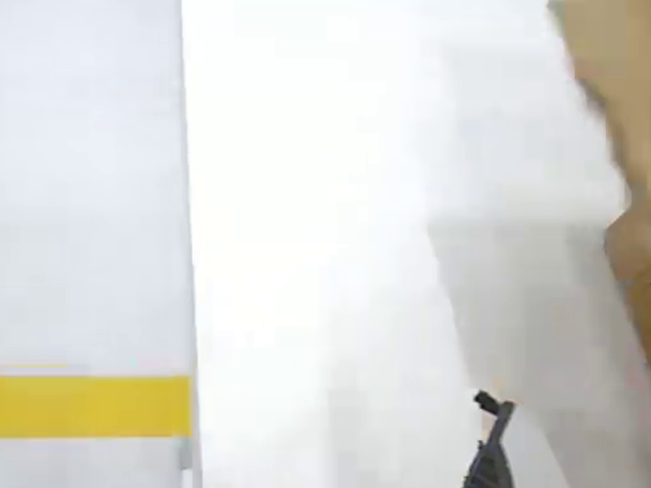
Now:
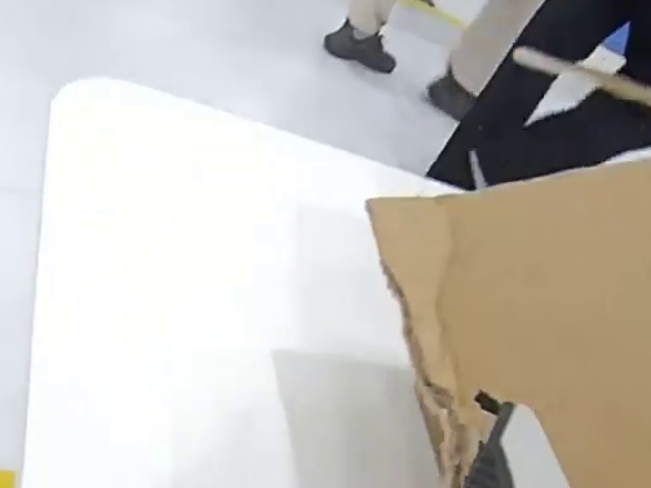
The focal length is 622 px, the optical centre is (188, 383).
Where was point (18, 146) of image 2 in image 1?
[136, 50]
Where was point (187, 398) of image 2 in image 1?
[339, 278]
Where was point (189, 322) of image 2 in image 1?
[334, 196]
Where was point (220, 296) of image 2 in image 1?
[367, 165]
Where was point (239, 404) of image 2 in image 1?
[396, 280]
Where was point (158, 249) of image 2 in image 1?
[294, 121]
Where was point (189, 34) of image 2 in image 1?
out of view
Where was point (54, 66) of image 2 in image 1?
out of view
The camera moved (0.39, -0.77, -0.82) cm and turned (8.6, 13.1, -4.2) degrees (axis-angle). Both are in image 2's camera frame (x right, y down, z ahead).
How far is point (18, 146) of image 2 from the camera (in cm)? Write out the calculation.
In image 1: (136, 50)
Lens distortion: small
Without the rotation = (136, 50) rotated by (-8.6, -13.1, 4.2) degrees = (17, 144)
Parallax in y = 144 - 146 = -2 px, too small to triangulate
Depth by eye ~ 128.2 cm
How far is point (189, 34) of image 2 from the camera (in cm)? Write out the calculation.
In image 1: out of view, so can't triangulate
Depth by eye ~ 181.8 cm
